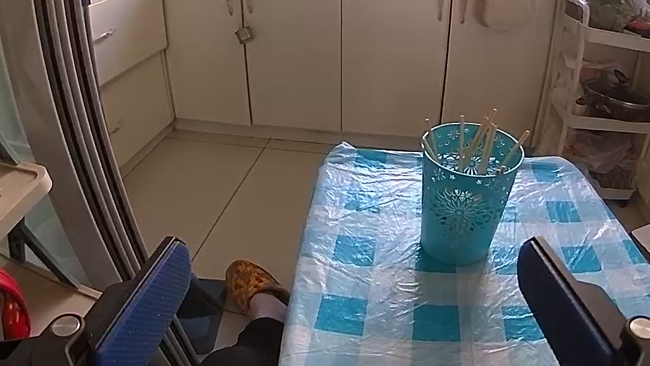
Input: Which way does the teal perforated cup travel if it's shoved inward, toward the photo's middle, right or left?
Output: Left
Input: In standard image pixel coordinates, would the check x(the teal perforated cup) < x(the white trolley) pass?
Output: Yes
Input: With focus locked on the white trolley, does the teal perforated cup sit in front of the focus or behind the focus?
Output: In front of the focus
